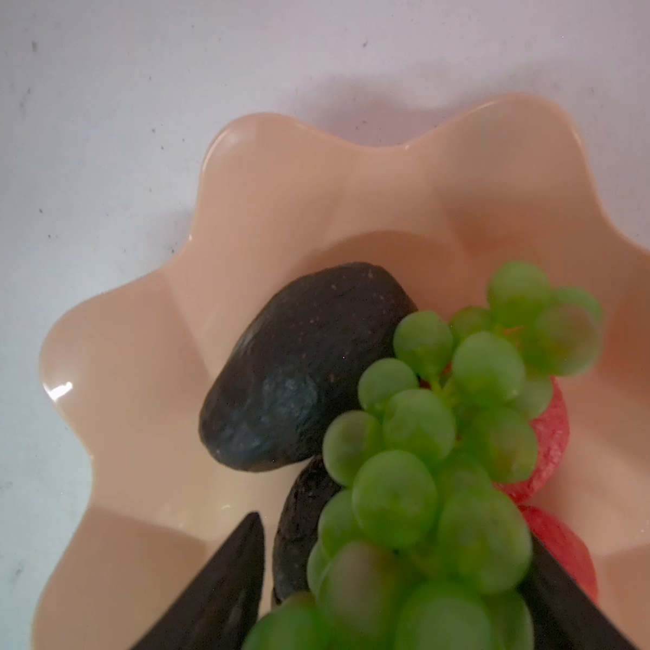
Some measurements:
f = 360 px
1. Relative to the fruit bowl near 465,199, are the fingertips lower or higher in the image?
Lower.
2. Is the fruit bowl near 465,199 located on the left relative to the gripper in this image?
No
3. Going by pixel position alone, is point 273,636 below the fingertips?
Yes.
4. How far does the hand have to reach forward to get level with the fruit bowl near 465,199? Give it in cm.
Roughly 8.5 cm.
